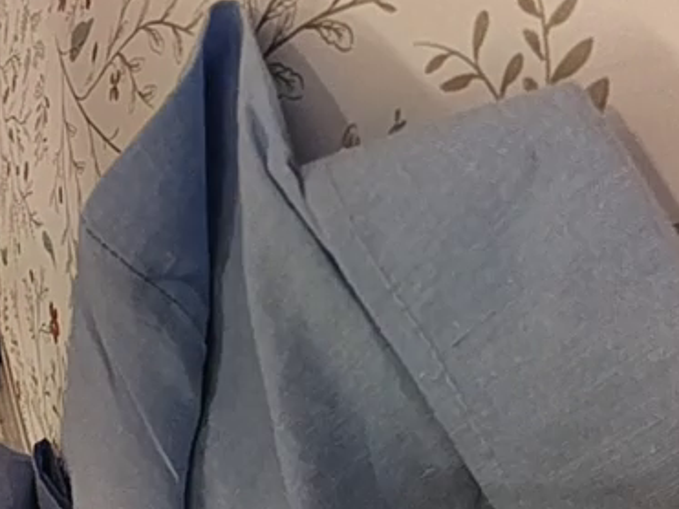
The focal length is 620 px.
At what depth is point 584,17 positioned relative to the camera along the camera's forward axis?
0.079 m

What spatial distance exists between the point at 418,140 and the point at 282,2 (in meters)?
0.067

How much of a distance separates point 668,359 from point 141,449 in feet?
0.458

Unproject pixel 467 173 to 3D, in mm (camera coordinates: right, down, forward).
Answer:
(17, -11, 81)

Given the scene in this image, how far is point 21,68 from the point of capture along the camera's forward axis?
347 millimetres

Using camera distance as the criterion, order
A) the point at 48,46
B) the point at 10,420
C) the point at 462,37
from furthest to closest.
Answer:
the point at 10,420 > the point at 48,46 > the point at 462,37

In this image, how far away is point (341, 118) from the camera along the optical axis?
0.119 metres

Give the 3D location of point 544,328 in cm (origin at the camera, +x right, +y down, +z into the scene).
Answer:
(2.6, 0.9, 7.6)

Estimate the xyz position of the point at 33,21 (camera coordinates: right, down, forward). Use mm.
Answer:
(-184, -138, 325)

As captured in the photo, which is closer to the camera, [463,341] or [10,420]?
[463,341]

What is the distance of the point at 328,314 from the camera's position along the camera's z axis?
0.343 ft

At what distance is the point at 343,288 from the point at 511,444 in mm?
38

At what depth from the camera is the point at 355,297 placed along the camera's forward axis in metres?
0.100

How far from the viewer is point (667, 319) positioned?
66 millimetres

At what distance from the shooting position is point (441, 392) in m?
0.085

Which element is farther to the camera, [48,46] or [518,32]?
[48,46]

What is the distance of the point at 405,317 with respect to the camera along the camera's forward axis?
0.288 feet

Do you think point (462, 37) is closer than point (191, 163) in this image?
Yes

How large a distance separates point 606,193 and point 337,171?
0.040m

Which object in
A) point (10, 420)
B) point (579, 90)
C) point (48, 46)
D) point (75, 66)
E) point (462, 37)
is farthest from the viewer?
point (10, 420)

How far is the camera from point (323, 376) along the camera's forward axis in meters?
0.104

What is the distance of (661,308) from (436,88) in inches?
2.08

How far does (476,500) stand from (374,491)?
0.059 ft
